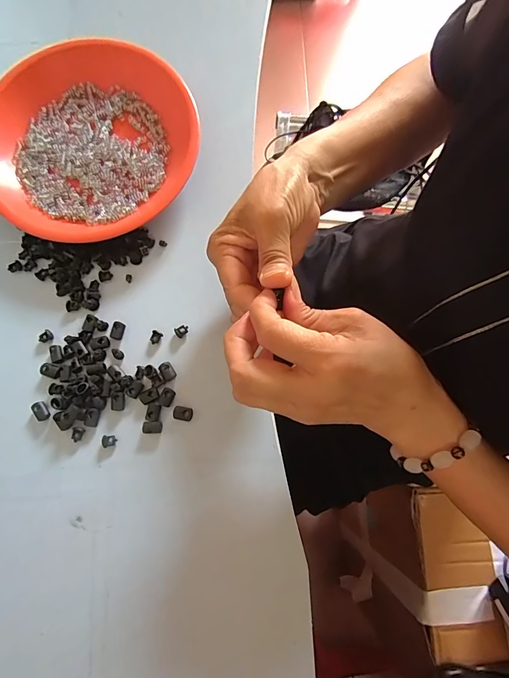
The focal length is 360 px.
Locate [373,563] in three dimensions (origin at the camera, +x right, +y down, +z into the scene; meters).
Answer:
(0.215, 0.415, 0.631)

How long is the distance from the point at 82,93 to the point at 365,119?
10.44 inches

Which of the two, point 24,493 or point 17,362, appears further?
point 17,362

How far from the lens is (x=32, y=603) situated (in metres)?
0.24

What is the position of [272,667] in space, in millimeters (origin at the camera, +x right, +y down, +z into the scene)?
(12, 233, 233)

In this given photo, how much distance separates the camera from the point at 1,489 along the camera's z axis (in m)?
0.27

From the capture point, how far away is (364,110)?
1.059 feet

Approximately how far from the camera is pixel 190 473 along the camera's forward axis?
276 millimetres

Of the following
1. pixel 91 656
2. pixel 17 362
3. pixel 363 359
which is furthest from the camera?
pixel 17 362

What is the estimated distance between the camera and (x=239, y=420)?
0.29m

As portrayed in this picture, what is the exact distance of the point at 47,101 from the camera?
14.05 inches

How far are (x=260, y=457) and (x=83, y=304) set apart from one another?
20.3cm

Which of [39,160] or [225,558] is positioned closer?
[225,558]

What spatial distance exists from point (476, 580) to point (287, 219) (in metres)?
0.55

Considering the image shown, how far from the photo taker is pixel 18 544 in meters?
0.26

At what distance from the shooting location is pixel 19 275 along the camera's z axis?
323 mm

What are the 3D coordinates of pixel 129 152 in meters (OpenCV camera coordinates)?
(-0.118, -0.170, 0.349)

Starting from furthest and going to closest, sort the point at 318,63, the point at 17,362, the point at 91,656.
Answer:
1. the point at 318,63
2. the point at 17,362
3. the point at 91,656

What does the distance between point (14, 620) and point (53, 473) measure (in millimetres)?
105

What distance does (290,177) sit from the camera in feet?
0.84

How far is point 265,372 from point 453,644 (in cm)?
52.1

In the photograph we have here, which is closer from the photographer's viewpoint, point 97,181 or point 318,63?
point 97,181
